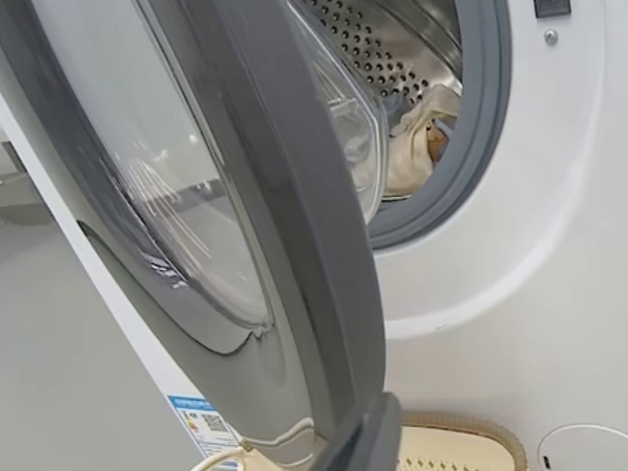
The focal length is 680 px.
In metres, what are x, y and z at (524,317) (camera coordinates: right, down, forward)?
(0.152, 0.060, 0.478)

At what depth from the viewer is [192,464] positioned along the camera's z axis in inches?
33.20

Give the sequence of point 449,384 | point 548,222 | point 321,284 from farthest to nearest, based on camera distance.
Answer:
point 449,384, point 548,222, point 321,284

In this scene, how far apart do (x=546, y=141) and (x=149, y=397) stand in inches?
30.19

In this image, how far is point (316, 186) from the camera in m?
0.220

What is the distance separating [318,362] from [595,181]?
244mm

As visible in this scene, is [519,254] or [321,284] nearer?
[321,284]

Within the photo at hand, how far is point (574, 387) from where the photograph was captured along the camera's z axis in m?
0.483

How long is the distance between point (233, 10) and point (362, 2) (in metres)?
0.599

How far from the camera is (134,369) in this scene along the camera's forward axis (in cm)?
112.5

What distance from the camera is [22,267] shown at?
5.848ft

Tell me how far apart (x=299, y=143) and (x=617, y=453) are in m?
0.420

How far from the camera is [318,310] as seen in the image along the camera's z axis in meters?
0.237

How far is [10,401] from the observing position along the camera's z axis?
1.169 metres

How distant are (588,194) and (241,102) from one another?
275mm

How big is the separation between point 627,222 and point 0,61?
1.453ft

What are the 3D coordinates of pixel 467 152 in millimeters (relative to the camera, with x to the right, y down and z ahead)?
(103, -57, 457)

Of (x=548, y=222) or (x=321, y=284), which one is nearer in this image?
(x=321, y=284)

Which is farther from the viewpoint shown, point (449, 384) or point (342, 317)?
point (449, 384)

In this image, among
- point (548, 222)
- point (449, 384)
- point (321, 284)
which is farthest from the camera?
point (449, 384)

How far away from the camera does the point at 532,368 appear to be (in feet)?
1.631

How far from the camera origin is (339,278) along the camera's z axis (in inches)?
9.14

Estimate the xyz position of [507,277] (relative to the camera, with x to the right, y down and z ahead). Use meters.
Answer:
(0.139, 0.030, 0.479)
